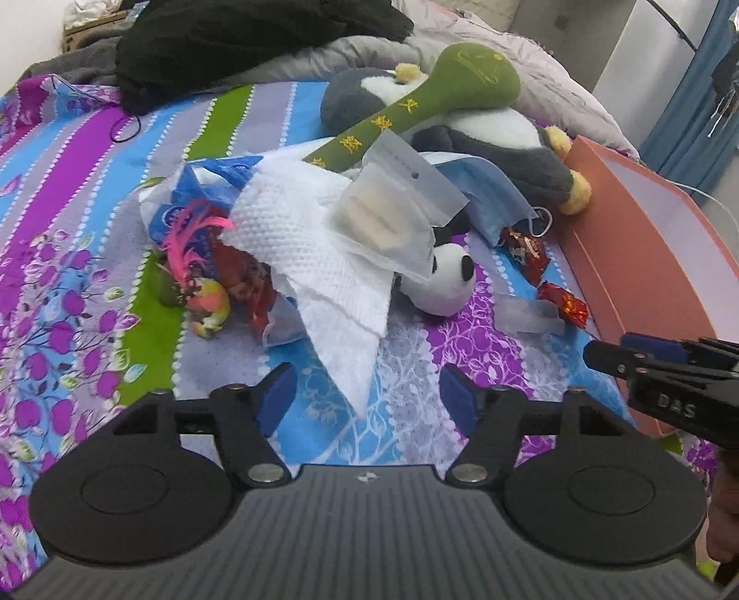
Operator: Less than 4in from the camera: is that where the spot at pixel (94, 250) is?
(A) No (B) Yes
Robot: (A) No
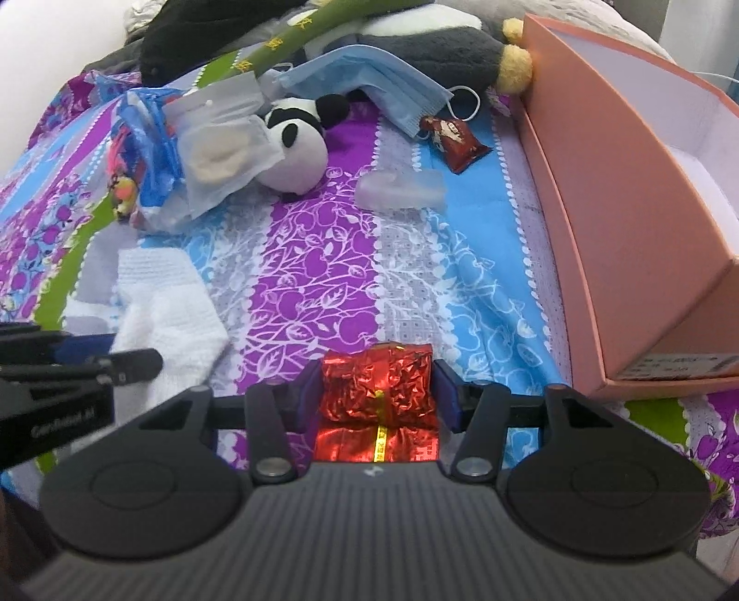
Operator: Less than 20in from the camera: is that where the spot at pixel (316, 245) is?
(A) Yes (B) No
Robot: (A) Yes
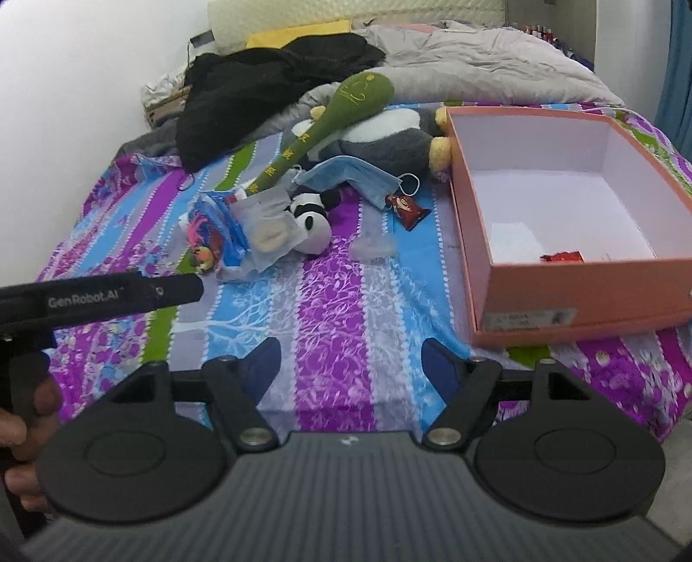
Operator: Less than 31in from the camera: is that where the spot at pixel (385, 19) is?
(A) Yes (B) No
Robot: (B) No
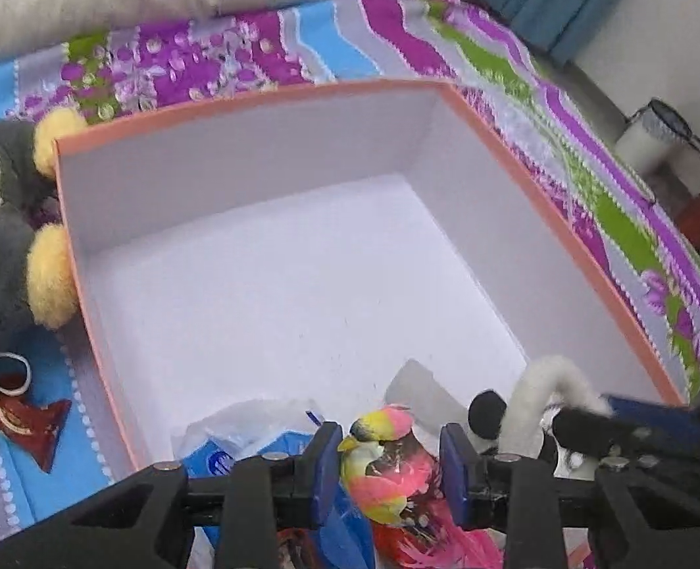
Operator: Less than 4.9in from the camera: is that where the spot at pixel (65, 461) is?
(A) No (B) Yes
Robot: (A) No
